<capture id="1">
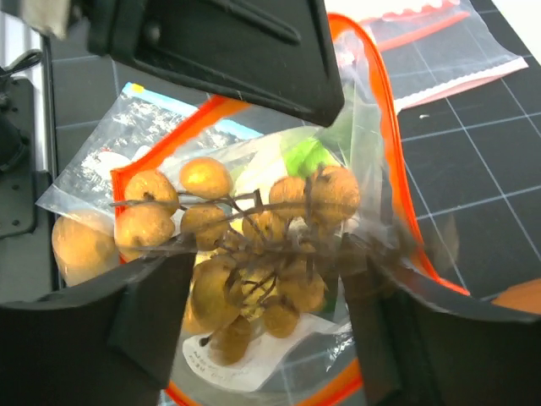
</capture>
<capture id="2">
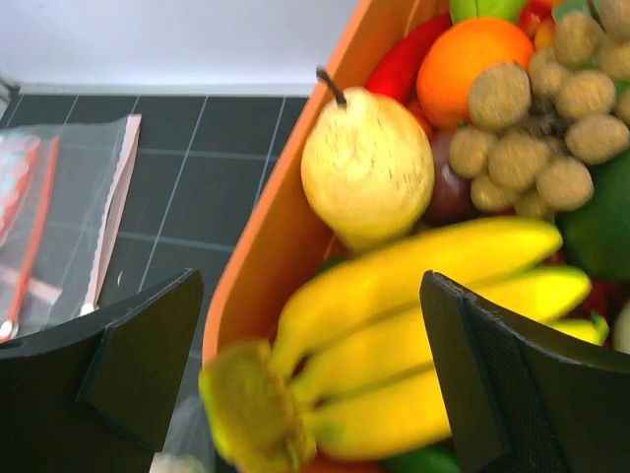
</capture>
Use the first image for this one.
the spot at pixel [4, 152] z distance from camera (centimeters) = 33.1
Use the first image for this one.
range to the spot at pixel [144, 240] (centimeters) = 11.7
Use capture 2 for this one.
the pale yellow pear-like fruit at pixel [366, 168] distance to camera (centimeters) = 18.2
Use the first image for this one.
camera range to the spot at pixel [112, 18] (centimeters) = 7.6
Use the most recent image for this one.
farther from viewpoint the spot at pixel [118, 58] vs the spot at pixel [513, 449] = spot at pixel [118, 58]
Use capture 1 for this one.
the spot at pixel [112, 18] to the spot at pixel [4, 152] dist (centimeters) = 34.5
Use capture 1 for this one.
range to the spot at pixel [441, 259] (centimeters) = 36.7
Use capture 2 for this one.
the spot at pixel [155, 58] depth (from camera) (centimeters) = 47.2
